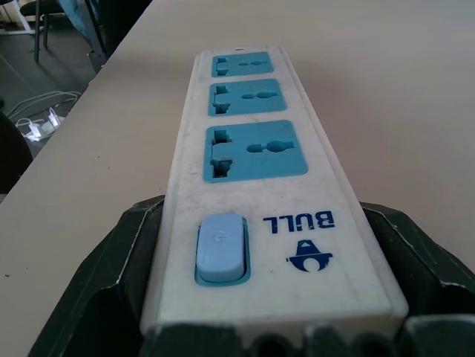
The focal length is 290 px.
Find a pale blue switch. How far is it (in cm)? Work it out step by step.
Pixel: (219, 248)
Edge pixels: (220, 214), (220, 282)
Size in the image = 282 - 214 = 68 px
Real size ≈ 1.6 cm
Distance from the camera = focal length · real size / size in the image = 290 · 1.6 / 68 = 6.8 cm
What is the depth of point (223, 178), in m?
0.088
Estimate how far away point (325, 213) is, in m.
0.074
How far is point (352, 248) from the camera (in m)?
0.067
